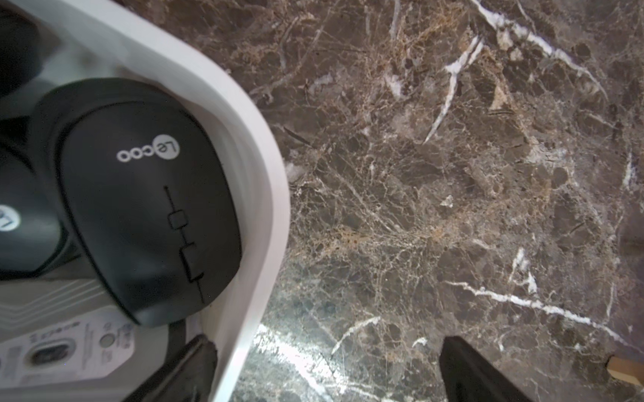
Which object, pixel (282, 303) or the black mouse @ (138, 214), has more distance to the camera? Pixel (282, 303)
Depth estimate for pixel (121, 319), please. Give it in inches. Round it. 4 in
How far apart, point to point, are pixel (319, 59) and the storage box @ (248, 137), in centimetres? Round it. 8 cm
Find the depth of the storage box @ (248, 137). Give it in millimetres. 86 mm
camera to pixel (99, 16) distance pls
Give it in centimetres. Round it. 7 cm
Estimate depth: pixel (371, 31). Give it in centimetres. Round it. 15 cm
